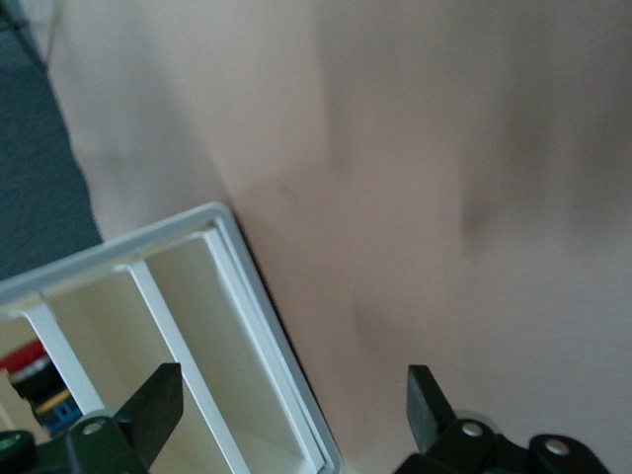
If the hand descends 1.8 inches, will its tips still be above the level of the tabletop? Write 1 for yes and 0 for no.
1

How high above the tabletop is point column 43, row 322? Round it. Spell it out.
six inches

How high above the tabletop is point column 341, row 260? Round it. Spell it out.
zero inches

